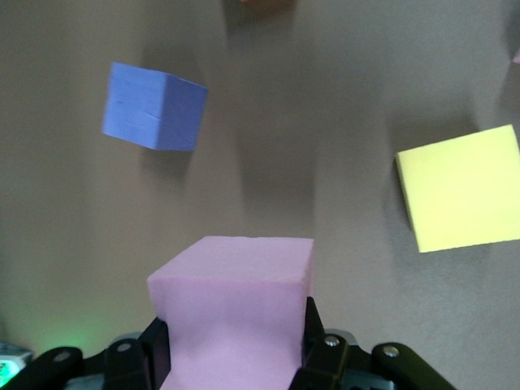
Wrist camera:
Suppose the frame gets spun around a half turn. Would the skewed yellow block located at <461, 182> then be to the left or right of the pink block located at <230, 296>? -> Left
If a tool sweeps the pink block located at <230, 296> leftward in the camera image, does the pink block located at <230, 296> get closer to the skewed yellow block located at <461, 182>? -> No
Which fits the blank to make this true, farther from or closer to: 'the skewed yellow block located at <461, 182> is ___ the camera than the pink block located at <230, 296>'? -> Farther from
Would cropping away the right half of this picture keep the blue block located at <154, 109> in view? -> Yes
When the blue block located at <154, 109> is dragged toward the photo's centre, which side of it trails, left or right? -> Left
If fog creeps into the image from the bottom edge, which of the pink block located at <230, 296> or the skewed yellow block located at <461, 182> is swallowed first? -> The pink block
